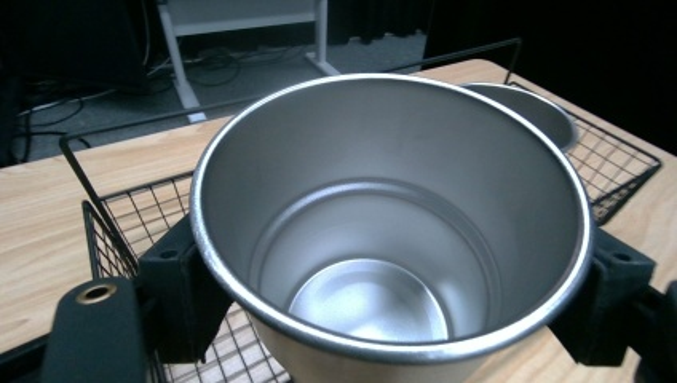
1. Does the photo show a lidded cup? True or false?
False
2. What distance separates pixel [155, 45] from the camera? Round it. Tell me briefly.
That's 172 centimeters.
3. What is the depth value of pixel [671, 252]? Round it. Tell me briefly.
Around 30 centimeters.
